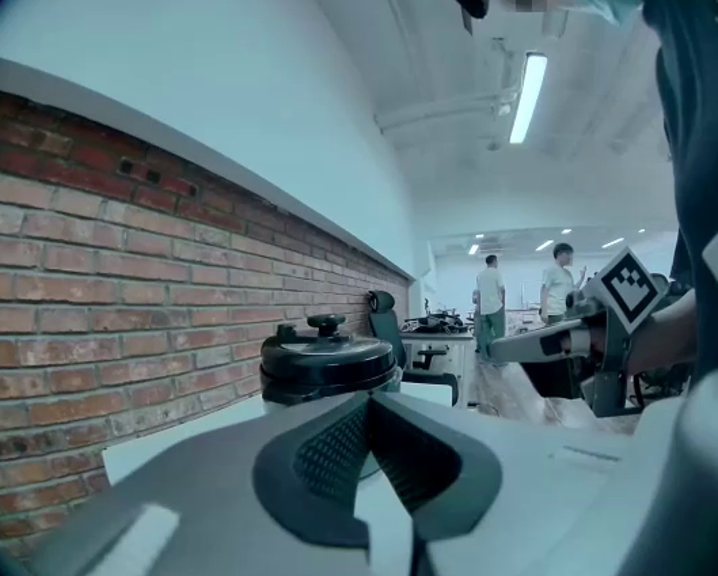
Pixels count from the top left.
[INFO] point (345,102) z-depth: 1.07 m
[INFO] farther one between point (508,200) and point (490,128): point (508,200)
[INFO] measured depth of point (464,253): 4.59 m
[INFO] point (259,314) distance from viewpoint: 0.67 m
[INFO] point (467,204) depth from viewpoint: 2.86 m
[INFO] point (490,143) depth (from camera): 1.97 m
